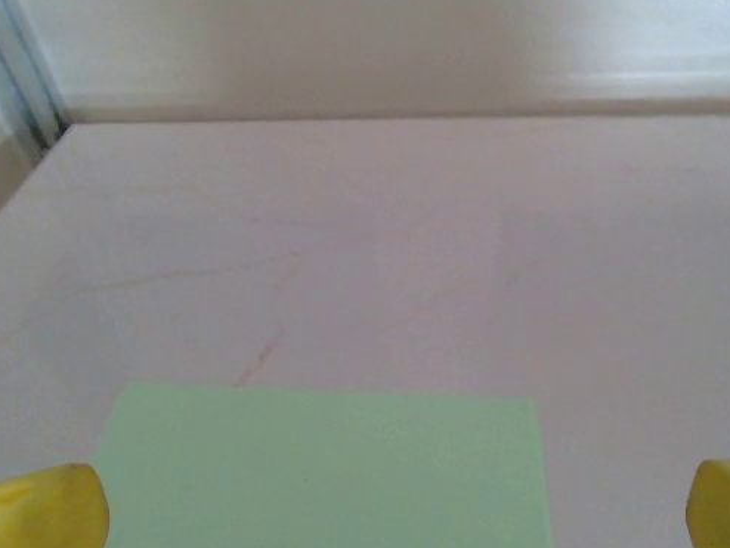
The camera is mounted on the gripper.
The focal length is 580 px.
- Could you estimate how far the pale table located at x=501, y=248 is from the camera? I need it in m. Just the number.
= 0.34
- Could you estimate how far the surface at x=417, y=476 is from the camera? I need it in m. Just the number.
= 0.24
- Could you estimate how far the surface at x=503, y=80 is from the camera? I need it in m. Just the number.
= 0.45
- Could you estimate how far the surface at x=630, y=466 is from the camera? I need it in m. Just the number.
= 0.24
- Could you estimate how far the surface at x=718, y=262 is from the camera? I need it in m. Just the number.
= 0.32
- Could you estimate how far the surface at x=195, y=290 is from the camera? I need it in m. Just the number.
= 0.33
